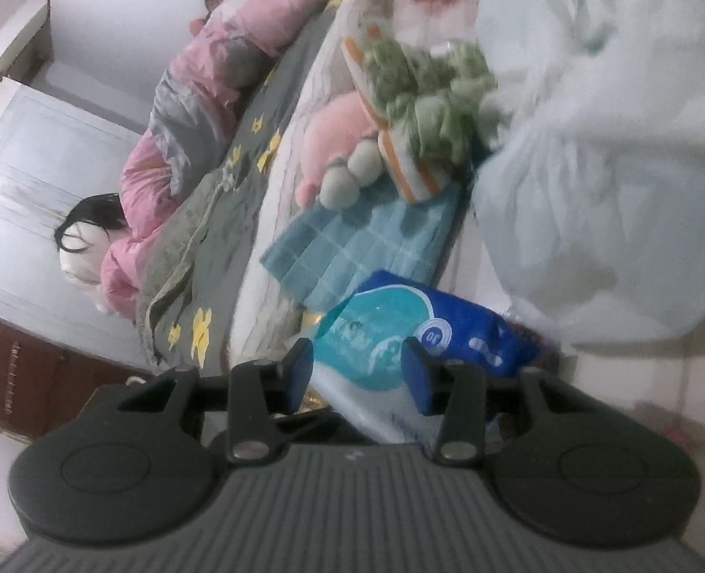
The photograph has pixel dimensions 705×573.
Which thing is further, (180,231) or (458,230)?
(180,231)

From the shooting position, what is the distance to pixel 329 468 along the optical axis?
0.055 metres

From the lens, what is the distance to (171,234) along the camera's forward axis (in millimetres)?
760

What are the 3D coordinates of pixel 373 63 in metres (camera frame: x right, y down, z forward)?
(0.011, -0.116, 0.157)

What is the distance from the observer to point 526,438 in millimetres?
57

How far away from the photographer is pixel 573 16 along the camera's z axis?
0.071 m

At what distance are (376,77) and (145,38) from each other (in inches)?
143.33

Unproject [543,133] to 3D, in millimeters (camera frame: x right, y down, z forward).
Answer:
(57, -45, 87)

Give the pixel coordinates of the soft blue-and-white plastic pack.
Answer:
(396, 340)

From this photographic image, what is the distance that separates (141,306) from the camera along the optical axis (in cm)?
75.8

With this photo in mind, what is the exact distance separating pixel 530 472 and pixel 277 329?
0.857 feet

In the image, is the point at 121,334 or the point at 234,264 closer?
the point at 234,264

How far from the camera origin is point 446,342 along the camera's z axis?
12.9cm

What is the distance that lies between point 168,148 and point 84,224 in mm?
724

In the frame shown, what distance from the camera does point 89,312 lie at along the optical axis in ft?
7.833

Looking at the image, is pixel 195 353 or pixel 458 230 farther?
pixel 195 353

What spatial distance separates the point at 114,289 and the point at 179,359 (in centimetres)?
90.5

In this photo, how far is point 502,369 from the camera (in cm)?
12.4
